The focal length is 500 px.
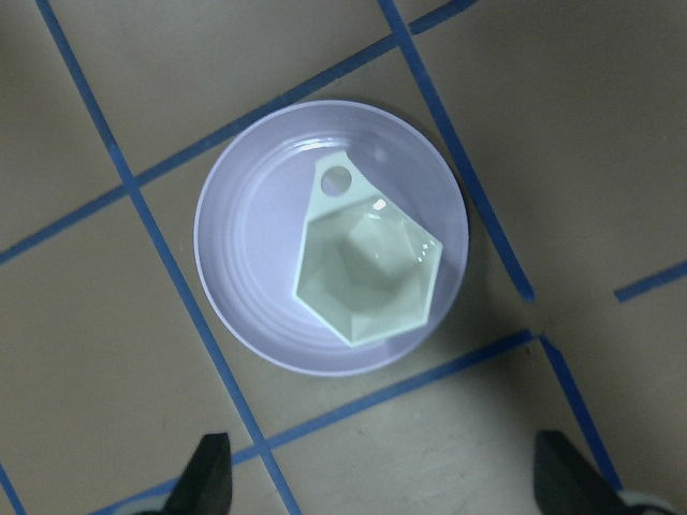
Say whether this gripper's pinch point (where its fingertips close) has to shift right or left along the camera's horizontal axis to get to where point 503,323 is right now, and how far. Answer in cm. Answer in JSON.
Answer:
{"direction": "right", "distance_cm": 10.5}

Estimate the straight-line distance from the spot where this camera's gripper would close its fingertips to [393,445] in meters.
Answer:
0.251

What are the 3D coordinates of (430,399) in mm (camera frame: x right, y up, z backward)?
(64, -111, -385)

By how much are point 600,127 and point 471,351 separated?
186 millimetres

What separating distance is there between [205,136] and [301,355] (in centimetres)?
18.5

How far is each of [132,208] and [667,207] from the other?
0.402m

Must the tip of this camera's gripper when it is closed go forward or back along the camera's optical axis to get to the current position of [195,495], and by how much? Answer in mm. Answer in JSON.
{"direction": "back", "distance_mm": 48}

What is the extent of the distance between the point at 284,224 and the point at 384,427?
0.584 ft

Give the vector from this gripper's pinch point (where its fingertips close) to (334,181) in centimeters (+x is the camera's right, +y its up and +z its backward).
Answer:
(-2.0, 10.3, -13.4)

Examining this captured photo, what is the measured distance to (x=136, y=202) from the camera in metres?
0.400

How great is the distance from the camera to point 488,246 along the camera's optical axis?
367 millimetres

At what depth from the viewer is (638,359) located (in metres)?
0.361

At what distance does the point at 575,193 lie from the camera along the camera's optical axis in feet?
1.166

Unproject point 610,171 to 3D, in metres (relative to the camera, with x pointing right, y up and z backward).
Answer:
(0.185, 0.061, -0.351)

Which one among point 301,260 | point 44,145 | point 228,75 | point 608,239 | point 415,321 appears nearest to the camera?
point 301,260

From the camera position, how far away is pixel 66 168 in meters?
0.405

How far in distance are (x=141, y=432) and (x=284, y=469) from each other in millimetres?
127

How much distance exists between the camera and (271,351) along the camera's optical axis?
14.83 inches

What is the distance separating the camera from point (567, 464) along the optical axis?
0.408ft

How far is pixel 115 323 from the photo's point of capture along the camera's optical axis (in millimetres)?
414

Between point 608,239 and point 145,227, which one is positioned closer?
point 608,239

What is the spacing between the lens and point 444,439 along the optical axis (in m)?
0.387

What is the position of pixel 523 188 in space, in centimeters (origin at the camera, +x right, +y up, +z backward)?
(12.7, 5.0, -36.0)

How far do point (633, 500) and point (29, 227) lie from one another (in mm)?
527

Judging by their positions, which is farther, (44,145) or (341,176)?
(44,145)

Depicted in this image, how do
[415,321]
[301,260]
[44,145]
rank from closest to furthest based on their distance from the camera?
[301,260], [415,321], [44,145]

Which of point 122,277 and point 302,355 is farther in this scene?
point 122,277
